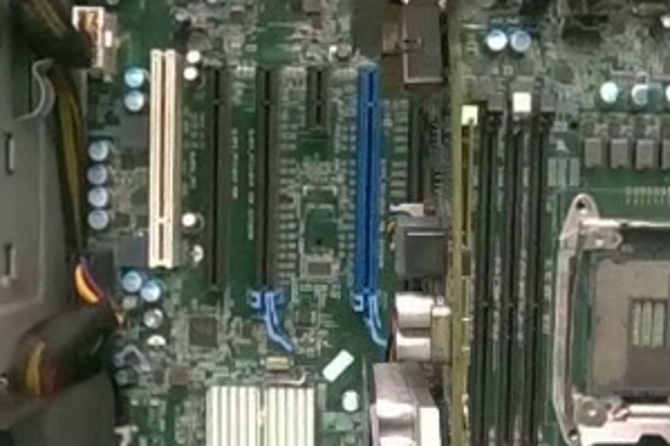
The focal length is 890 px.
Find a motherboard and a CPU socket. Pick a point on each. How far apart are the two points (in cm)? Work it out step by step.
Motherboard: at (664, 128), depth ≈ 35.7 cm
CPU socket: at (648, 323), depth ≈ 36.1 cm
Offset across the image ≈ 8.0 cm
Depth offset = 36.1 − 35.7 = 0.4 cm
Distance = √(offset across the image² + depth offset²) = √(8.0² + 0.4²) = 8.0 cm
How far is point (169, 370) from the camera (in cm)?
36.3
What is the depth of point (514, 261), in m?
0.359
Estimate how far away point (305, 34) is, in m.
0.358
